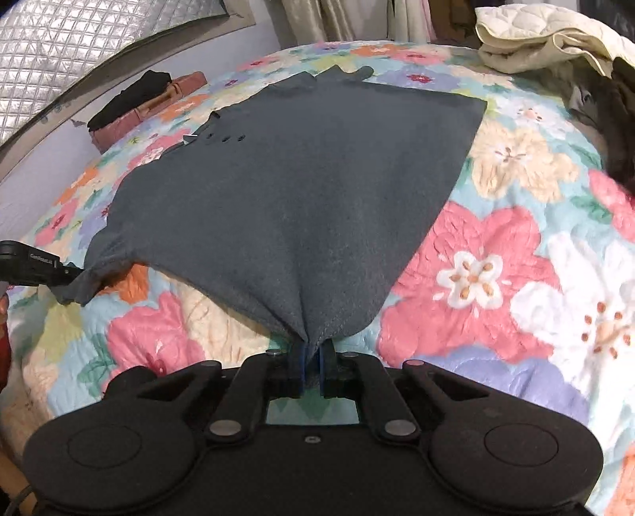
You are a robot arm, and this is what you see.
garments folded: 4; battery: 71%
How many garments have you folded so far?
I have folded 4 garments so far.
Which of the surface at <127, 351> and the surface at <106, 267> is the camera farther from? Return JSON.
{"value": "surface at <106, 267>"}
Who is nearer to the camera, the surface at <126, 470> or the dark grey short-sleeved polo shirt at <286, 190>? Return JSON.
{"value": "surface at <126, 470>"}
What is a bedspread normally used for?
Covering a bed.
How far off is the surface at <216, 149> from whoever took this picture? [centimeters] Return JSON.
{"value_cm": 38.2}
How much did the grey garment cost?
I can't tell that from the picture.
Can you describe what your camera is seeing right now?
A black gripper is holding the edge of a dark grey piece of clothing spread over a colourful floral bedspread, with another black gripper at the left and more fabric items in the background.
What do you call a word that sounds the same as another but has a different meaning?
A homophone.
